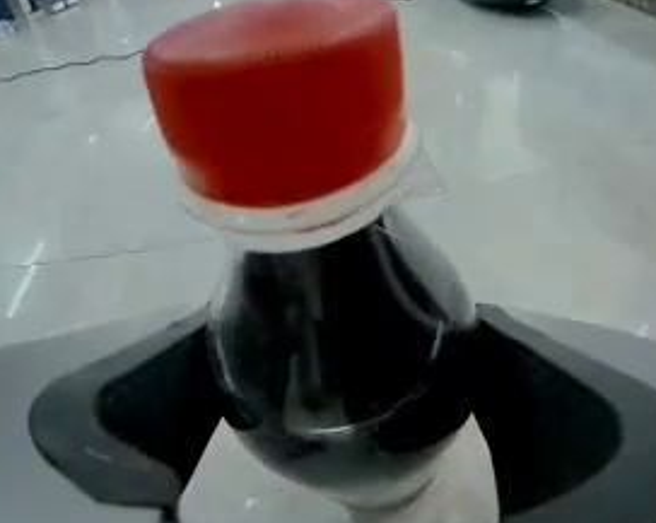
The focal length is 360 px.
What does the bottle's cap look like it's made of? Plastic
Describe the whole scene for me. A bottle with a red screw cap and dark contents is held between two dark gripper fingers, seen up close from above. Behind it is a shiny, light grey floor with reflections and a thin dark cable running across the upper left. Part of a dark object is visible at the top right edge.
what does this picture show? A close-up of a red-capped bottle of dark liquid between two gripper fingers, over a glossy pale floor.
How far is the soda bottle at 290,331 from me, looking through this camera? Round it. around 3 inches
